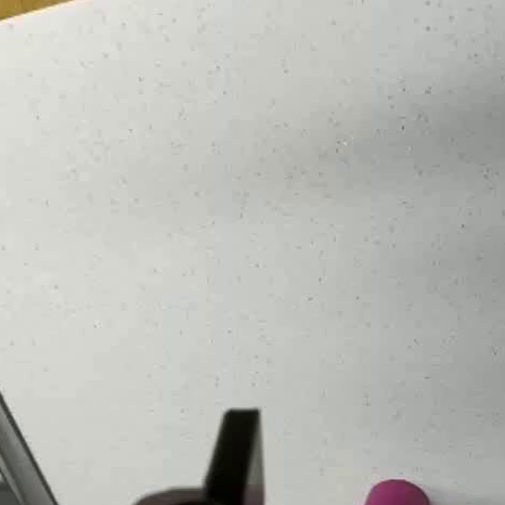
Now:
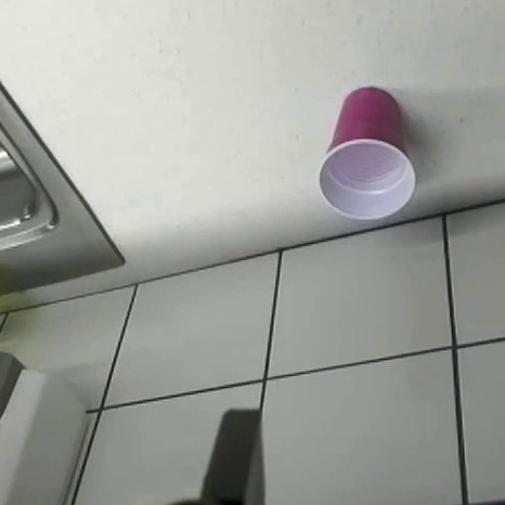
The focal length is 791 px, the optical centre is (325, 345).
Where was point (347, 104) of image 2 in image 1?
[373, 497]
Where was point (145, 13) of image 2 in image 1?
[171, 375]
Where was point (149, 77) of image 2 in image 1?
[164, 433]
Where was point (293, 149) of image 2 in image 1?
out of view
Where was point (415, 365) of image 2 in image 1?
out of view
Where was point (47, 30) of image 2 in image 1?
[67, 375]
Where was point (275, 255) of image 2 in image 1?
out of view
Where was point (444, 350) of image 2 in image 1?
out of view
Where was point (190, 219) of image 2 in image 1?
out of view
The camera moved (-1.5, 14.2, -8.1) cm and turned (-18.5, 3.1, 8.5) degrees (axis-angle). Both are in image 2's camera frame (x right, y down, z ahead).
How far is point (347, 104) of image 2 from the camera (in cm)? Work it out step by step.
Same point in image 1: (373, 497)
Lens distortion: small
Corrected for the turn = (373, 497) rotated by (18.5, -3.1, -8.5) degrees = (332, 234)
Parallax in y = 234 - 104 = 130 px
Pixels from centre = 234 - 345 = -111 px
Depth = (focal length × move down - pixels from centre × move ahead) / parallax = (791 × 14.2 - (-111) × (-8.1)) / 130 = (11232.2 - 899.1) / 130 = 10333.1 / 130 = 79.5 cm
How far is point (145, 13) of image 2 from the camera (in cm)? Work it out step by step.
Same point in image 1: (171, 375)
Lens distortion: small
Corrected for the turn = (171, 375) rotated by (18.5, -3.1, -8.5) degrees = (106, 140)
Parallax in y = 140 - 13 = 127 px
Pixels from centre = 140 - 345 = -205 px
Depth = (focal length × move down - pixels from centre × move ahead) / parallax = (791 × 14.2 - (-205) × (-8.1)) / 127 = (11232.2 - 1660.5) / 127 = 9571.7 / 127 = 75.4 cm
